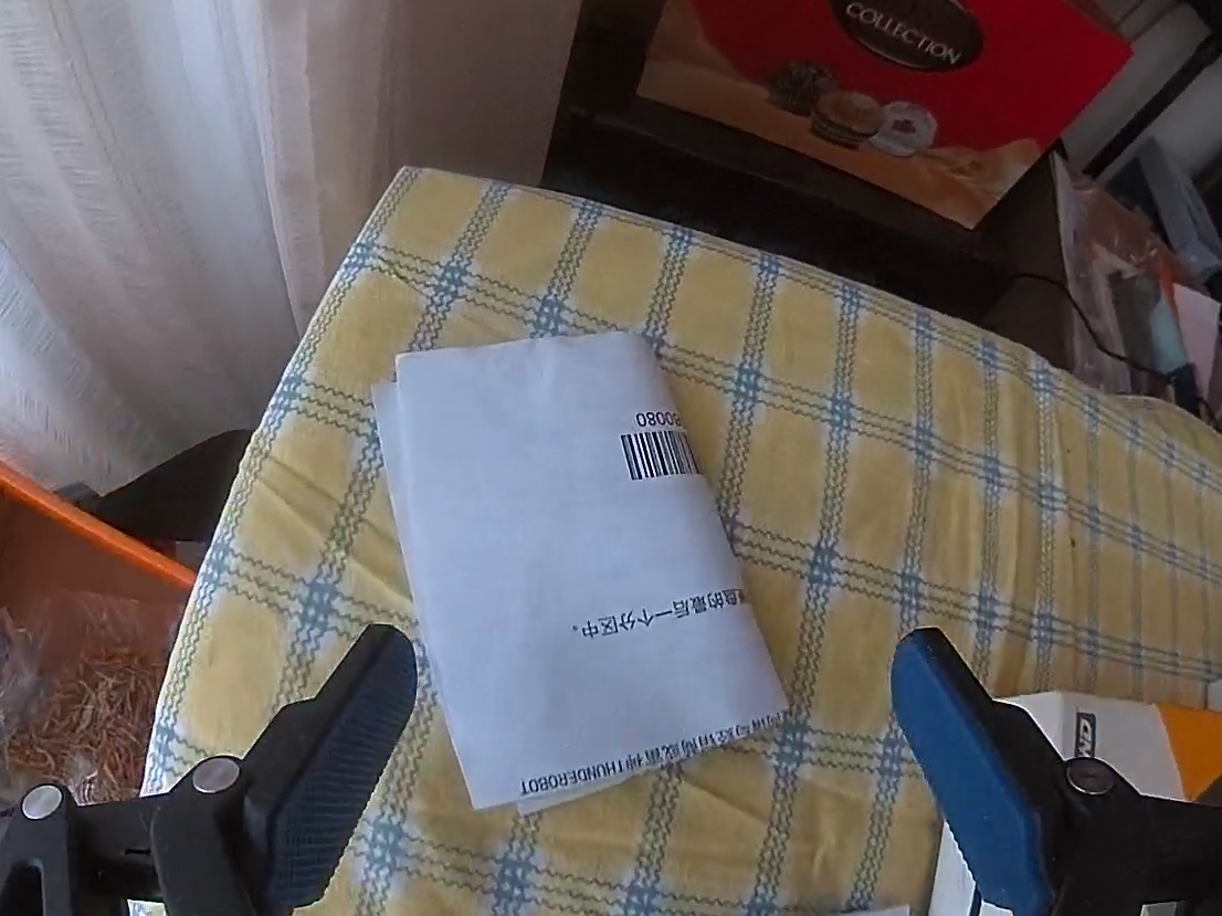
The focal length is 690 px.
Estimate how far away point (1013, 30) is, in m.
0.367
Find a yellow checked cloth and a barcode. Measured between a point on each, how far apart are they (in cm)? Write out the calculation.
Yellow checked cloth: pixel (935, 449), depth ≈ 20.3 cm
Barcode: pixel (660, 455), depth ≈ 16.7 cm
Offset in the image plane ≈ 8.7 cm
Depth offset = 20.3 - 16.7 = 3.6 cm
Straight-line distance = √(offset in the image plane² + depth offset²) = √(8.7² + 3.6²) = 9.4 cm
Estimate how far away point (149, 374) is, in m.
0.286
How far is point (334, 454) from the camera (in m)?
0.153
